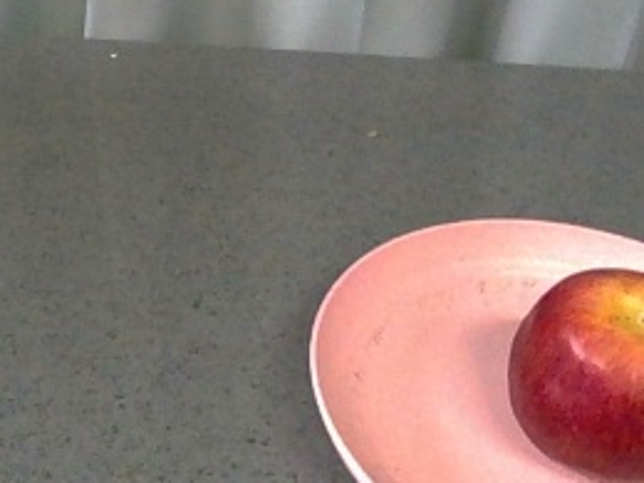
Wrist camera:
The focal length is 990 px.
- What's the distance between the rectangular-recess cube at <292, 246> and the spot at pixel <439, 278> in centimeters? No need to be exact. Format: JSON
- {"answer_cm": null}
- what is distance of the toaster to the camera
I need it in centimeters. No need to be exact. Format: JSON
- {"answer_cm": null}
- How far from the camera would you say the plate at <422, 392> is in centimeters? No need to be exact. Format: JSON
- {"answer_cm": 44}
